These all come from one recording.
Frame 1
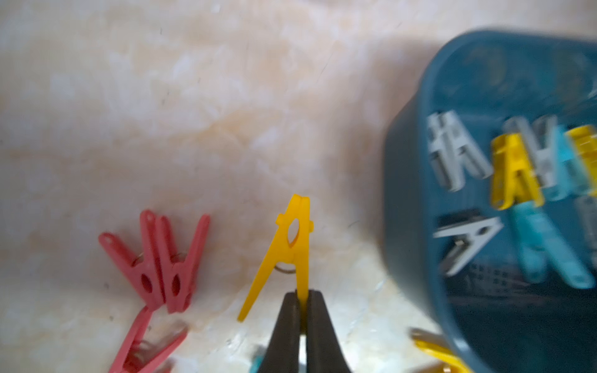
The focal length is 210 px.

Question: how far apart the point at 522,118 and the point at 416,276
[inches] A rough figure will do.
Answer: 7 in

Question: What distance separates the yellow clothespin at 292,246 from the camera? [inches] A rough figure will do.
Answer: 4 in

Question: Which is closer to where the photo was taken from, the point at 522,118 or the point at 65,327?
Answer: the point at 65,327

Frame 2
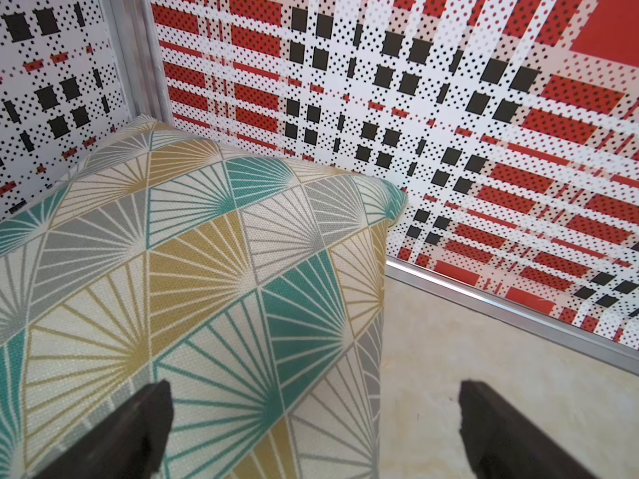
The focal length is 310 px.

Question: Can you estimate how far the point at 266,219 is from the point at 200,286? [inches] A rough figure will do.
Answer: 3 in

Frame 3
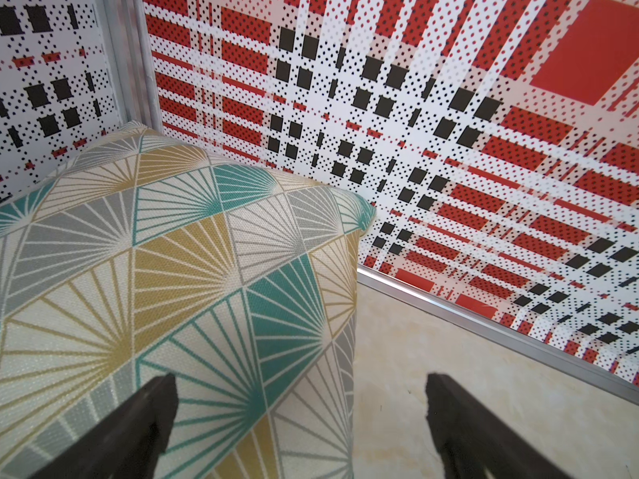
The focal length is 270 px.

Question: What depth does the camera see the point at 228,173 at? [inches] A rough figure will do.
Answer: 11 in

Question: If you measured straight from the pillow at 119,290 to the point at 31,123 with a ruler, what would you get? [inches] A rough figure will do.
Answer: 12 in

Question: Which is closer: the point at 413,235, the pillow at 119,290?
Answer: the pillow at 119,290

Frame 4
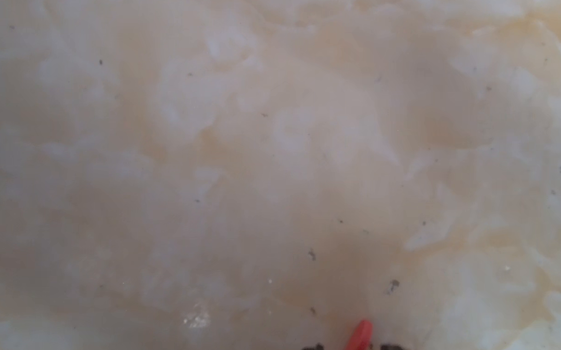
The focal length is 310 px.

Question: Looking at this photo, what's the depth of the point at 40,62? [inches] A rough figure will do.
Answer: 5 in

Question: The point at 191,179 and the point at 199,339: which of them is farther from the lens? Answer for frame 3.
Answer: the point at 191,179

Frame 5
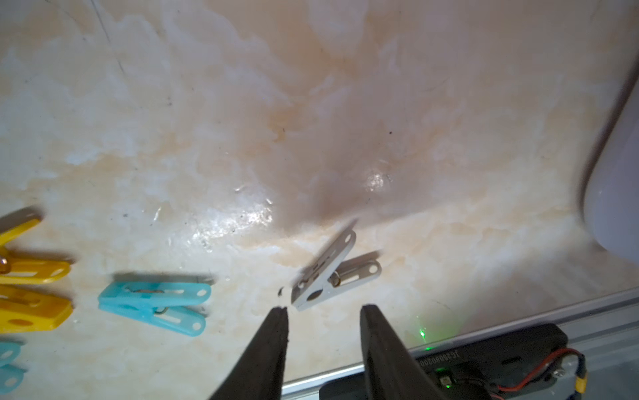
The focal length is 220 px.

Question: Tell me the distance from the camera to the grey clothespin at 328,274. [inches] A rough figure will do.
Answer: 5 in

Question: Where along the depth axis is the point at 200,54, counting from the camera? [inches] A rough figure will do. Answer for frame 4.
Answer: 5 in

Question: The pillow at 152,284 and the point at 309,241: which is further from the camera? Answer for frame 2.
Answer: the point at 309,241

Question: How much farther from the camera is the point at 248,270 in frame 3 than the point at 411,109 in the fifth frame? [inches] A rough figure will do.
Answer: 4 in

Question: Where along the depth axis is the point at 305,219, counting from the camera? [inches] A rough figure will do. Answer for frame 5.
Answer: 5 in

